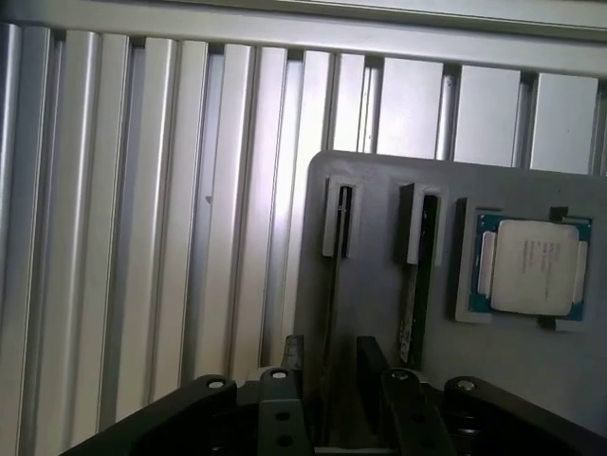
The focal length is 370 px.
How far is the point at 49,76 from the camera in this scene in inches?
7.51

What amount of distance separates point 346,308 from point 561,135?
141mm

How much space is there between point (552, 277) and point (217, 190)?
16.5 centimetres

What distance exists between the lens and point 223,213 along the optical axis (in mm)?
192

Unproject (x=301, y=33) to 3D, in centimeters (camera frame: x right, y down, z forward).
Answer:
(-0.1, -10.1, 19.0)

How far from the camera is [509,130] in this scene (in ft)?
0.622

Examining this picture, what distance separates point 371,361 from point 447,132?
0.414 ft

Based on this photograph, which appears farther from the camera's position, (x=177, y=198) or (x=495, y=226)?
(x=177, y=198)

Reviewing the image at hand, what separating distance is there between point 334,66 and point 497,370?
173mm

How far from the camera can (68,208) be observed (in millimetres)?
191

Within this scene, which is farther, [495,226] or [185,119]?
[185,119]

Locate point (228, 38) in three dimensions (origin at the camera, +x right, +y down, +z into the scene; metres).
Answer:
(-0.038, -0.099, 0.190)

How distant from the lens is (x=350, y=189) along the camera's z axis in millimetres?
160

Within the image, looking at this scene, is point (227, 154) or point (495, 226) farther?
point (227, 154)

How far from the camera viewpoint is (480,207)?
0.175 meters

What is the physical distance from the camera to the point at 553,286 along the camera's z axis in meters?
0.168

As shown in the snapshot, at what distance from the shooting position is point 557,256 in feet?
0.551

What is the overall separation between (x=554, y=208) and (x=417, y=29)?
0.371 ft

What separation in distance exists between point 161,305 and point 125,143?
0.282 feet

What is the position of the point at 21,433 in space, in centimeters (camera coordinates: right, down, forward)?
(-14.6, 10.4, 19.1)

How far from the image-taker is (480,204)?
17.5cm
